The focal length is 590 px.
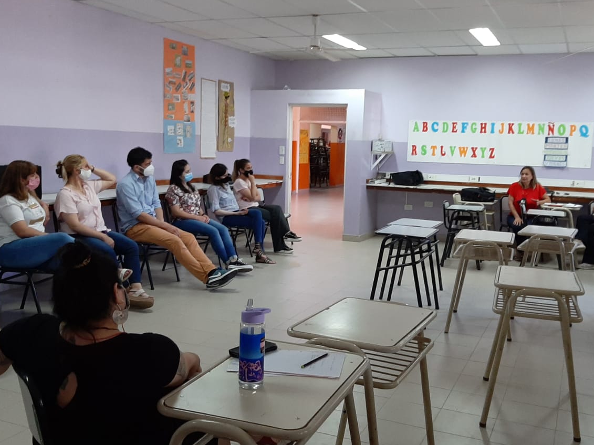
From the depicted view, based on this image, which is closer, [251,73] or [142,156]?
[142,156]

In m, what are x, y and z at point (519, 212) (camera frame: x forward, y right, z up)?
(7.16, 2.71, 0.12)

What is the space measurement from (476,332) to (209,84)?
5.26 metres

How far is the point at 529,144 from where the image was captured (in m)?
8.35

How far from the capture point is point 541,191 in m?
7.28

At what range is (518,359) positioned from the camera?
385 cm

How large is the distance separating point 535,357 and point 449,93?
5642mm

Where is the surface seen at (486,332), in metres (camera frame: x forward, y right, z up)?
(4.41, 1.42, -0.83)

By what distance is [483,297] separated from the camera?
17.8 ft

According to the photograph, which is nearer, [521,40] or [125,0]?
[125,0]

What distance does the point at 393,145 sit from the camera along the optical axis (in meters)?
9.14

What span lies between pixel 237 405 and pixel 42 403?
0.49 meters

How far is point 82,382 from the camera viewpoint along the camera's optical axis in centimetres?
156

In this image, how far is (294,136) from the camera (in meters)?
15.0

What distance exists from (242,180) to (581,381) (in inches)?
184

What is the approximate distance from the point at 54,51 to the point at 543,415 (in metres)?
5.22

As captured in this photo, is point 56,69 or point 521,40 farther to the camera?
point 521,40

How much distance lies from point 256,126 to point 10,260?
17.8 ft

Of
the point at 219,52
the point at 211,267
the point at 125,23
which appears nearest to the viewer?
the point at 211,267

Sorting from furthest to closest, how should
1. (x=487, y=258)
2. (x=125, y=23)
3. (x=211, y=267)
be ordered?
(x=125, y=23)
(x=211, y=267)
(x=487, y=258)

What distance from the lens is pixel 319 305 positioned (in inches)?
199

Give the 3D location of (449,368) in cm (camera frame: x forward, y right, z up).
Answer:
(368, 96, -91)

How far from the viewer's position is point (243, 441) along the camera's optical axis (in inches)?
55.8
